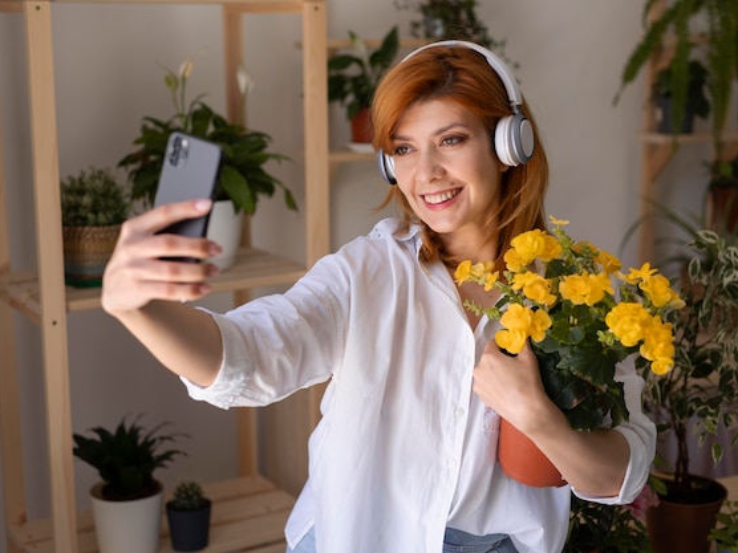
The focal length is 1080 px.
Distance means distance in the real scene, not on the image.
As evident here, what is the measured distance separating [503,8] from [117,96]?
1.17 metres

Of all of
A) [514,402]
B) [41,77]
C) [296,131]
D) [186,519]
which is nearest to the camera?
[514,402]

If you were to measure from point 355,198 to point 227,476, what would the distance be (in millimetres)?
816

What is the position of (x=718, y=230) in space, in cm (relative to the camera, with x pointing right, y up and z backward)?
(109, 14, -338)

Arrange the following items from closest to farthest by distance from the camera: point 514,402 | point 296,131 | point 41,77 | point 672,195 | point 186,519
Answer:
point 514,402 < point 41,77 < point 186,519 < point 296,131 < point 672,195

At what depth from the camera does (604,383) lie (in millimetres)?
1281

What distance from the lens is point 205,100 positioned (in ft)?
8.61

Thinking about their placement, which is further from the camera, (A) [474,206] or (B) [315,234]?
(B) [315,234]

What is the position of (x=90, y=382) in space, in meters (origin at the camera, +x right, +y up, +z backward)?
(-0.66, -0.25, -2.57)

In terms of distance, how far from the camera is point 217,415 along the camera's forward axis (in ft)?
9.08

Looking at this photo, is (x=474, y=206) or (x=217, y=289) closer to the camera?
(x=474, y=206)

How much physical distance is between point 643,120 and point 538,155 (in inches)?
80.2

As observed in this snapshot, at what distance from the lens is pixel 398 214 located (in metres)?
1.76

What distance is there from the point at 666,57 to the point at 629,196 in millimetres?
455

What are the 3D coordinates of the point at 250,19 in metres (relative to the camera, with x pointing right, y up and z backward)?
(-0.29, 0.63, -2.66)

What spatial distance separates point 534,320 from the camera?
1.27 metres

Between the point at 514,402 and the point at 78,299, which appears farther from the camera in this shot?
the point at 78,299

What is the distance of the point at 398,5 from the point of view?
2.88 metres

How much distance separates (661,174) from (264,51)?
1.53 meters

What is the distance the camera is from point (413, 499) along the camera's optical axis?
56.5 inches

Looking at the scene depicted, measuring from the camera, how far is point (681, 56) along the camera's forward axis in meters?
2.82

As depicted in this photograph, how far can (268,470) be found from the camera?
2857 mm

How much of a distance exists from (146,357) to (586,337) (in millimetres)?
1564
